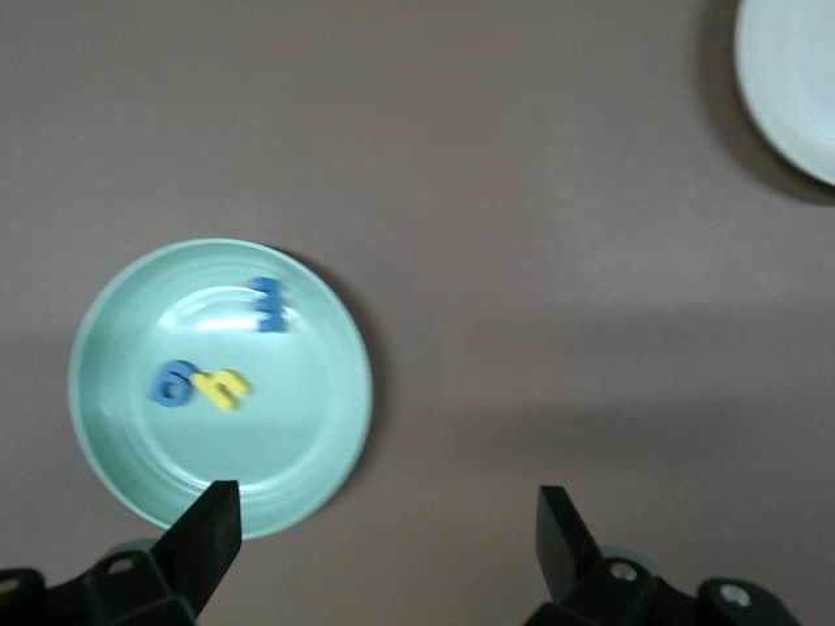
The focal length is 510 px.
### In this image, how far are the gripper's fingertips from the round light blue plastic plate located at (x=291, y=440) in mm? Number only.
203

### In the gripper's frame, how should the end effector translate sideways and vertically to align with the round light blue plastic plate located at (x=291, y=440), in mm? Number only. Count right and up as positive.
[-80, -38]

